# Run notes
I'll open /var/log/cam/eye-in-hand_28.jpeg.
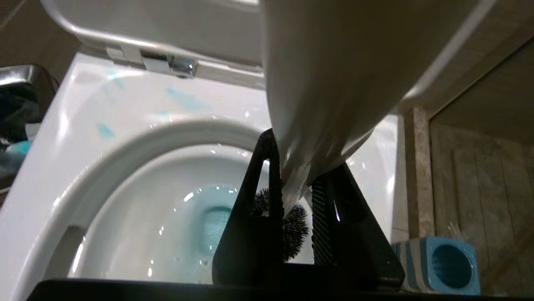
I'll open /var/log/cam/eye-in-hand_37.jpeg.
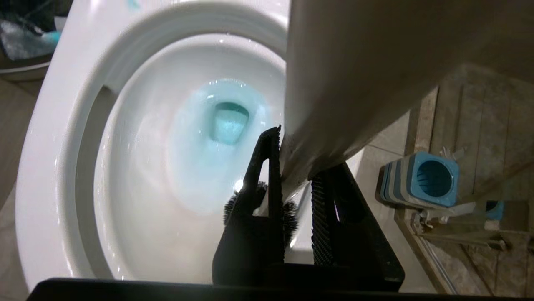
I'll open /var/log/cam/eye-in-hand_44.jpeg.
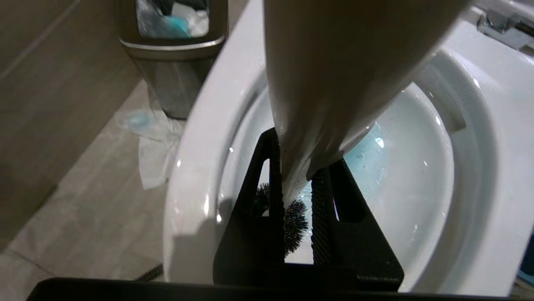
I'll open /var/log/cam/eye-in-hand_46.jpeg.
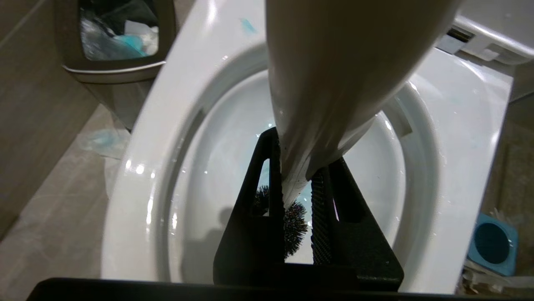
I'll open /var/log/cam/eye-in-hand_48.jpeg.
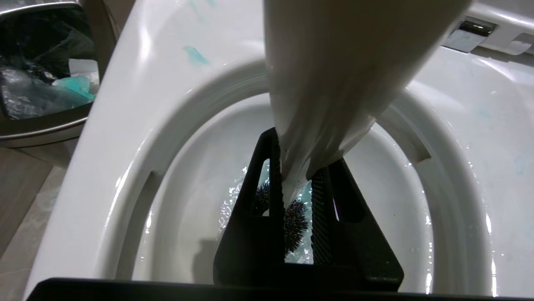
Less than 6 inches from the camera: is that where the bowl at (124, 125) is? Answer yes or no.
No.
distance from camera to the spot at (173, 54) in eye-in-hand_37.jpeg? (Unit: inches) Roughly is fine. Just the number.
15
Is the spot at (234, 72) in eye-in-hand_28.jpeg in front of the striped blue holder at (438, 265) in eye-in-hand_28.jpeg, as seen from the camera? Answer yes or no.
Yes.
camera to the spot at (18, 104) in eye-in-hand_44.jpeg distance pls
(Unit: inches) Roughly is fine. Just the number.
17
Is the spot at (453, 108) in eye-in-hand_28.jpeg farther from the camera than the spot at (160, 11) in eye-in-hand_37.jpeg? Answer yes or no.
Yes.
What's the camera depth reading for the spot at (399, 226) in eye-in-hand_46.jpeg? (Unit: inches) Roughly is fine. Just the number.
13
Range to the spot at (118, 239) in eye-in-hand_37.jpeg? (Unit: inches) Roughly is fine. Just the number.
13
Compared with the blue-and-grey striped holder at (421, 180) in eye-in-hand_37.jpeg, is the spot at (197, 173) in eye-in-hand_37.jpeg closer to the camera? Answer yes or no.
Yes.
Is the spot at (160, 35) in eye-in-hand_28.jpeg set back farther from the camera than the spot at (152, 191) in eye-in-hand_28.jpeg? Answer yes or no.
No.
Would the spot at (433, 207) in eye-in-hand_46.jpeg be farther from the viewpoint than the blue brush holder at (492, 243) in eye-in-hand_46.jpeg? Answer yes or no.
No.
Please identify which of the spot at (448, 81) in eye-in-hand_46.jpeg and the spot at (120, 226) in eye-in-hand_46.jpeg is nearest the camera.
spot at (120, 226) in eye-in-hand_46.jpeg
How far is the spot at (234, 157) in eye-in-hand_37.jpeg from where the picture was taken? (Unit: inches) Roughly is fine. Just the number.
19
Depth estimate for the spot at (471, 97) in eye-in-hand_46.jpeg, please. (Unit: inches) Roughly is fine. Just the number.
13
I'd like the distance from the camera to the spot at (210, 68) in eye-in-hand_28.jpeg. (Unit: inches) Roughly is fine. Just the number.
12
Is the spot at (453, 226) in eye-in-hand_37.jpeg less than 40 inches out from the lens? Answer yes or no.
Yes.
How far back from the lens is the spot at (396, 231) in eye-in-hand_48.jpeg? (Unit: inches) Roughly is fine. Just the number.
12
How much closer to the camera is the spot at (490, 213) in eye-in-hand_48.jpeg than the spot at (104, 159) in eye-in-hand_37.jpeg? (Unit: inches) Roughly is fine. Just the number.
5
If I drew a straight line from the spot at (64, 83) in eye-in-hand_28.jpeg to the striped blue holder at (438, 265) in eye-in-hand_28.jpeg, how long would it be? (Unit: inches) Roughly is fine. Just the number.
26
